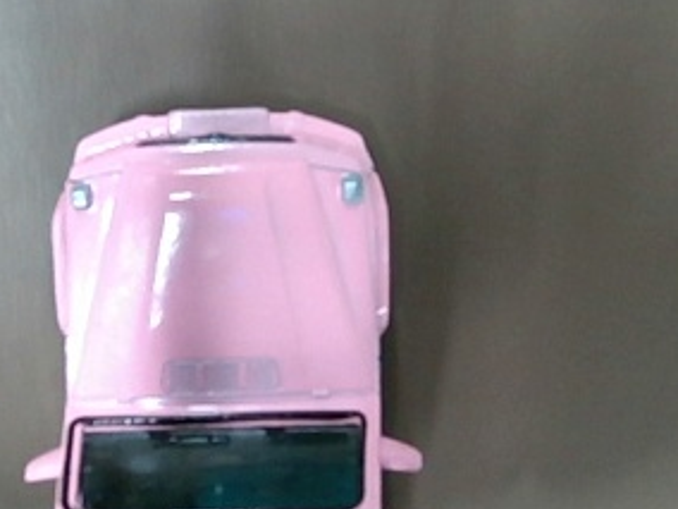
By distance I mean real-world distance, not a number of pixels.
distance between the point at (187, 311) and the point at (115, 209) - 1.9 cm
the pink jeep toy at (225, 295) z-depth - 13.8 cm
measured distance the point at (447, 41) to the point at (495, 244) - 3.6 cm
